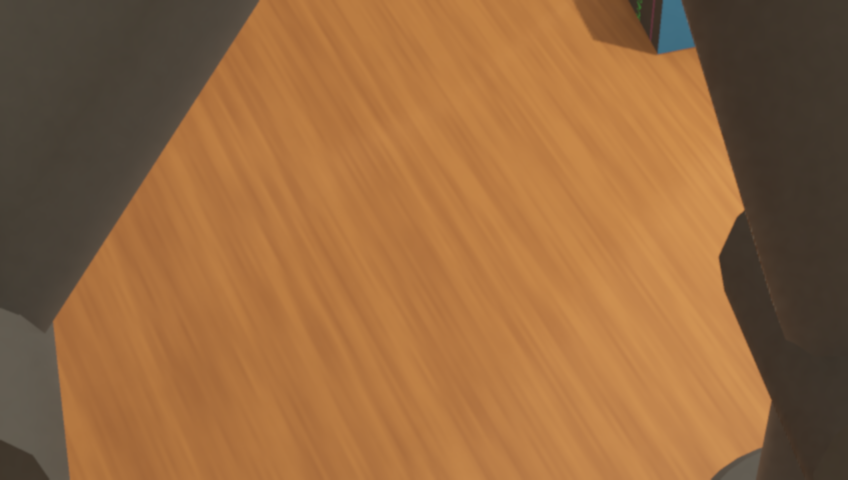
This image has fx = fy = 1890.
Prompt: Report the depth value at pixel x=744, y=328. Answer in a sentence.
Response: The camera is 55.7 centimeters from pixel x=744, y=328.

Prompt: which is deeper pixel x=29, y=239 or pixel x=698, y=259
Tell me briefly.
Response: Pixel x=698, y=259.

Prompt: What is the depth value of pixel x=177, y=352? Tell me briefly.
Response: About 73.2 centimeters from the camera.

Prompt: Assess if pixel x=787, y=115 is at a larger distance from the camera than pixel x=496, y=398.
Response: No.

Prompt: distance camera pixel x=754, y=467
Tell me briefly.
Response: 64.8 centimeters from the camera.

